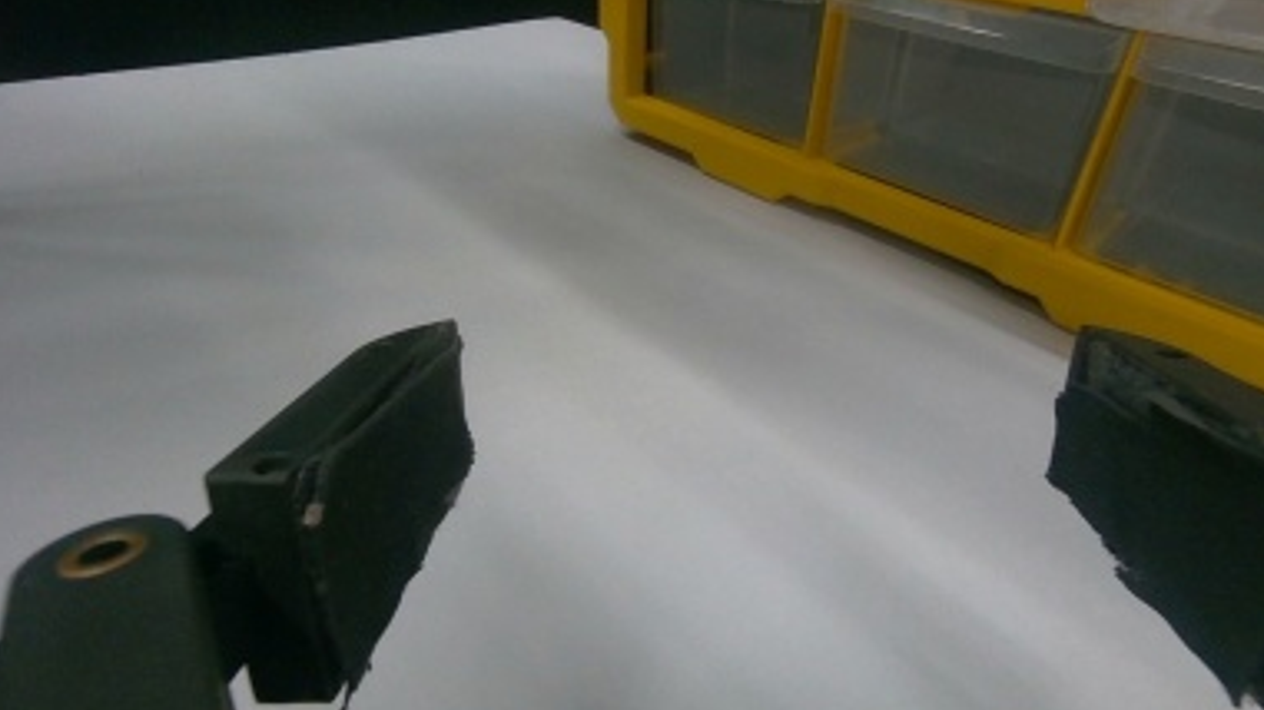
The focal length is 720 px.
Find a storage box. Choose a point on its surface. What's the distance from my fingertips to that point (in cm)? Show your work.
Where the fingertips would meet: at (742, 363), depth ~ 11.2 cm
Storage box: at (973, 84), depth ~ 28.3 cm
Forward = object depth - fingertip depth = 28.3 - 11.2 = 17.1 cm
Right of the fingertips ~ 10.5 cm
Down from the fingertips ~ -10.0 cm
Distance = sqrt(forward**2 + right**2 + down**2) = sqrt(17.1**2 + 10.5**2 + (-10.0)**2) = 22.4 cm
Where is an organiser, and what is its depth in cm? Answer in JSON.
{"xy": [738, 8], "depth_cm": 34.9}
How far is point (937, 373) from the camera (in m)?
0.252
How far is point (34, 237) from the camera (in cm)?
30.3
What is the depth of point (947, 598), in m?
0.175
